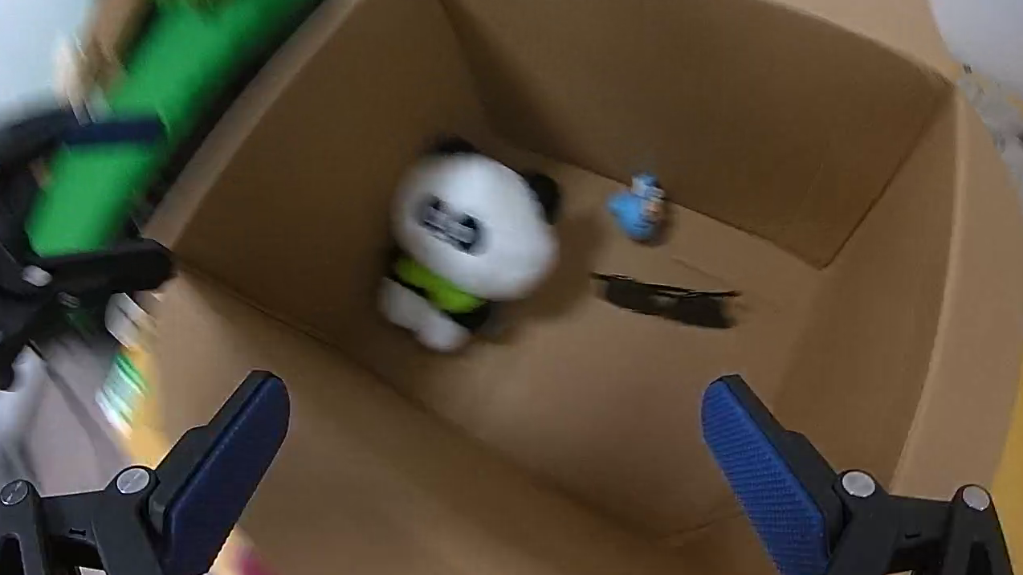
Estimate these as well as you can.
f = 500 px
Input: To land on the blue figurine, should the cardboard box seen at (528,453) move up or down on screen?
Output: up
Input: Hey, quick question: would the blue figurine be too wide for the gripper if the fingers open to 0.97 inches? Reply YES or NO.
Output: YES
